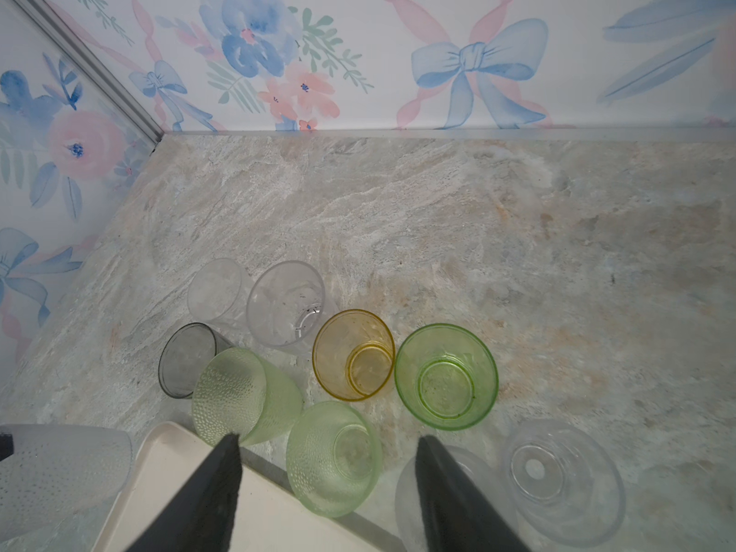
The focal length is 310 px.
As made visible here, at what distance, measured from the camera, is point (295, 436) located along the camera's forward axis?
9.71 inches

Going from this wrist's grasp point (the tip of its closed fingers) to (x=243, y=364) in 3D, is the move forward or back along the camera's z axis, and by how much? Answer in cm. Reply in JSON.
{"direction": "forward", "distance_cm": 16.8}

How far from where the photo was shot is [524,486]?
27.0 centimetres

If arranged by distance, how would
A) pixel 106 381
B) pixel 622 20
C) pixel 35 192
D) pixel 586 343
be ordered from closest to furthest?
pixel 586 343 → pixel 622 20 → pixel 106 381 → pixel 35 192

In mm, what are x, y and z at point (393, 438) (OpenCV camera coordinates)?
(22, 148, 305)

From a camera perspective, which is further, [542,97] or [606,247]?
[542,97]

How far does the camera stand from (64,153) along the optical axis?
540 millimetres

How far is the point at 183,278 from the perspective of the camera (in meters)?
0.457

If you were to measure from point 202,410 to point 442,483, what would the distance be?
0.248 meters

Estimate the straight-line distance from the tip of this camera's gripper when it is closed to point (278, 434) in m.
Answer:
0.239

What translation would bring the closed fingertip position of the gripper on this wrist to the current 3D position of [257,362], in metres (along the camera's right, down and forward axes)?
(-0.084, 0.020, 0.167)

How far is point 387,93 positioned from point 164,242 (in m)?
0.430

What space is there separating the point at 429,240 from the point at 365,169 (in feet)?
0.485

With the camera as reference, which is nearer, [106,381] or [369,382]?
[369,382]

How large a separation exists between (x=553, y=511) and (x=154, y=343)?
1.598 ft

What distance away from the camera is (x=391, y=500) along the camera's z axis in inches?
11.22

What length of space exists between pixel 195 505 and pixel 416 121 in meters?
0.501

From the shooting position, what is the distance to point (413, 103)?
0.452m

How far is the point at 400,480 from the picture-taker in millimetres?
222

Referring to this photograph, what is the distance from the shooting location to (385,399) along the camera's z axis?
1.056 feet

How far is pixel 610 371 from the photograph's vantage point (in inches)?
11.53

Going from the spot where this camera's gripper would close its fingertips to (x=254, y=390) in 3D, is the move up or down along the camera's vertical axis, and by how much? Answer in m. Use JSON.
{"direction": "down", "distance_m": 0.040}

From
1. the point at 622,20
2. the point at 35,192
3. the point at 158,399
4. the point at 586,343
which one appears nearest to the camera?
the point at 586,343

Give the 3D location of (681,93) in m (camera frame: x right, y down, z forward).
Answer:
(0.319, -0.176, 0.365)

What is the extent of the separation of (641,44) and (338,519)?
514 millimetres

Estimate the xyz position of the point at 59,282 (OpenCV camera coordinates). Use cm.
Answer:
(-63.9, 1.3, 56.4)

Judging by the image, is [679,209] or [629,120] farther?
[629,120]
